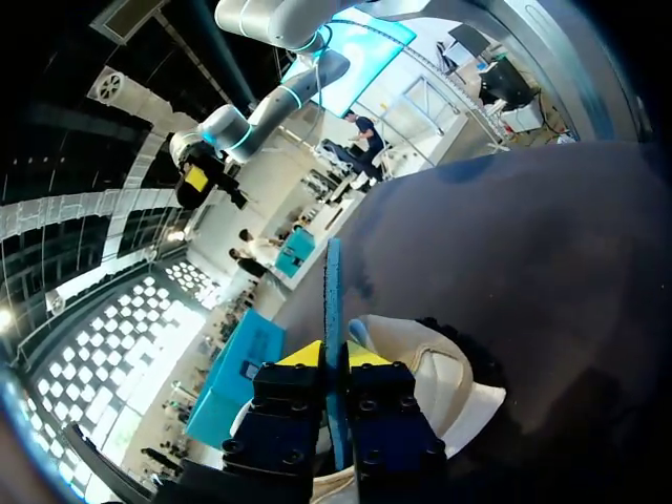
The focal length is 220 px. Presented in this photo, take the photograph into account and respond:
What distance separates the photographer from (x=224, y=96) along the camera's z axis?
13.779 ft

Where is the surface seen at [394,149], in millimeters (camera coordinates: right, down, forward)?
(1192, -2144, 3951)

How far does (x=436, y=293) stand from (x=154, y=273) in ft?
27.98

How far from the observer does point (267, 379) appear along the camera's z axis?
7.2cm

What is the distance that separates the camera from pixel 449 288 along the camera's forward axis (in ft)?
0.75

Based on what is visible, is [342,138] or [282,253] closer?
[282,253]

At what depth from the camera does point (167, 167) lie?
14.156 feet

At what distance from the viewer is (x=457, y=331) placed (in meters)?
0.18

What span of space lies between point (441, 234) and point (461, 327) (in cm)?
16.2

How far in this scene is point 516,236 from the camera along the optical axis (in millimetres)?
174

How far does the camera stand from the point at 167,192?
483.5cm

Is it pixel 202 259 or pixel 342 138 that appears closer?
pixel 342 138

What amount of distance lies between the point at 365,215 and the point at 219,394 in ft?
2.18

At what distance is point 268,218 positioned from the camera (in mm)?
6353

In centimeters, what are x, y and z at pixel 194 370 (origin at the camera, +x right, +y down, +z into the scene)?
(-409.5, 331.2, 495.0)

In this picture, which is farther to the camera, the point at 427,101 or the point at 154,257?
the point at 154,257

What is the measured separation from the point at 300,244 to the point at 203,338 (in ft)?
20.56

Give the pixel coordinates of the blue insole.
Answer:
(333,305)
